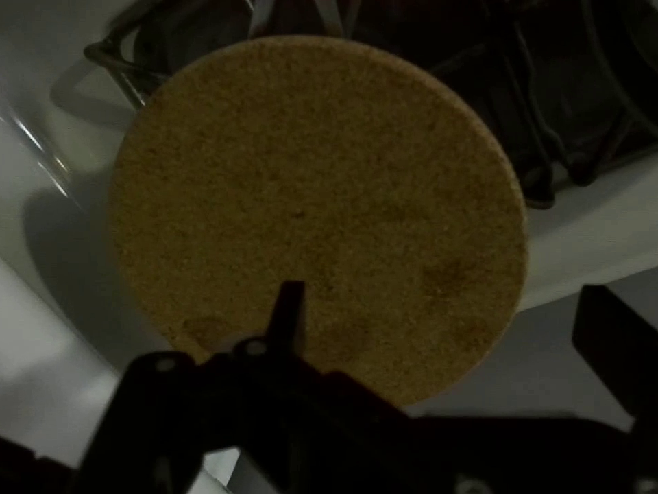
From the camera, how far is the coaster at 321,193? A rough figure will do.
20 centimeters from the camera.
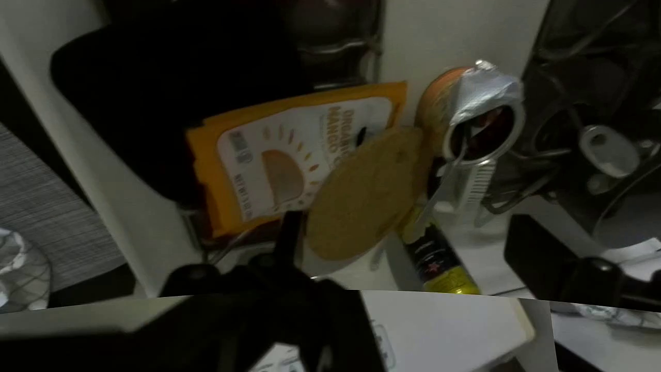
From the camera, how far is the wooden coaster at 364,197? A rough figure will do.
40 centimeters from the camera.
